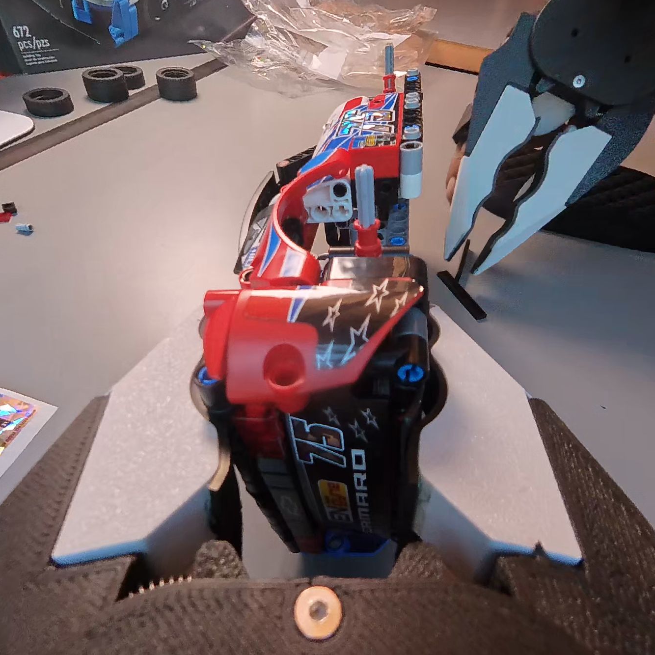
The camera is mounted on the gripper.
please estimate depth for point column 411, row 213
34.8 cm.
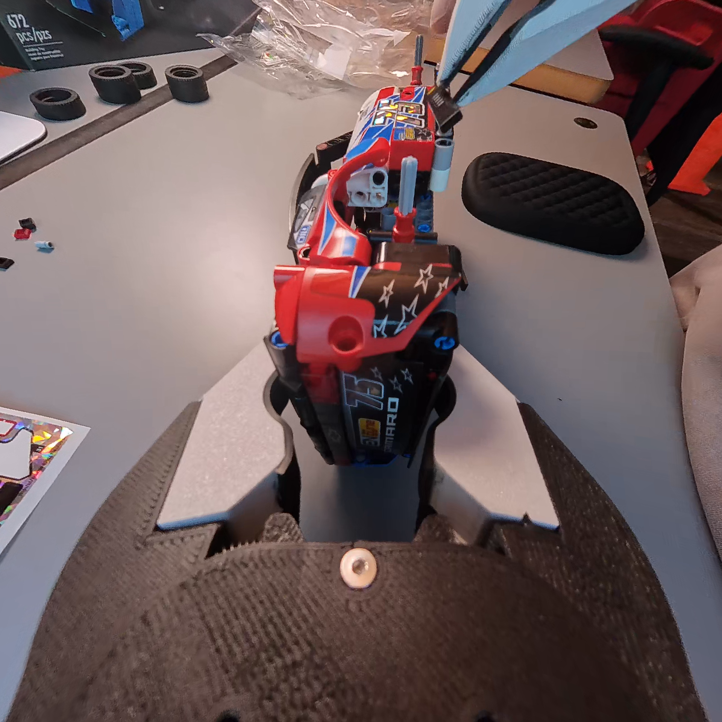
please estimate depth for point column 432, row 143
10.9 cm.
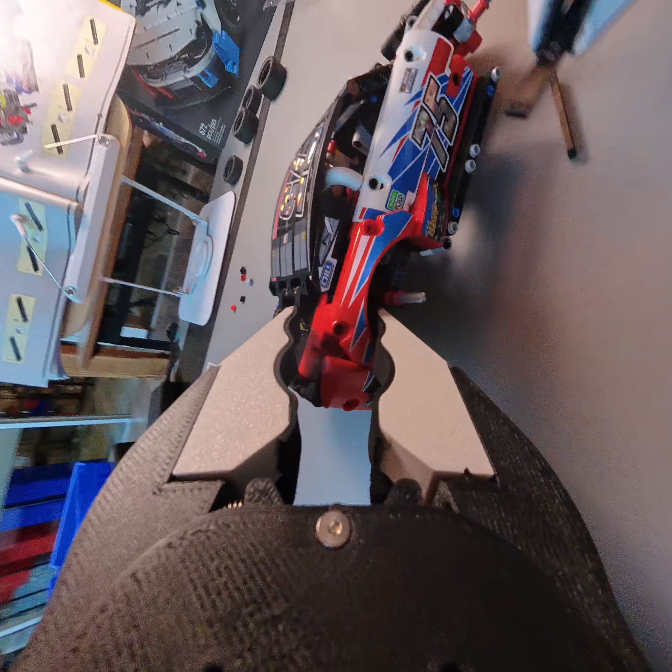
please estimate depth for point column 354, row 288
12.3 cm.
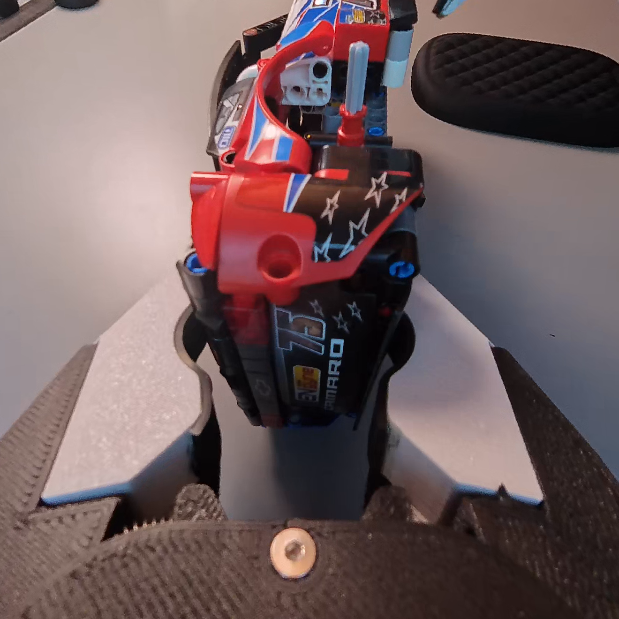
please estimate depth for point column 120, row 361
8.5 cm.
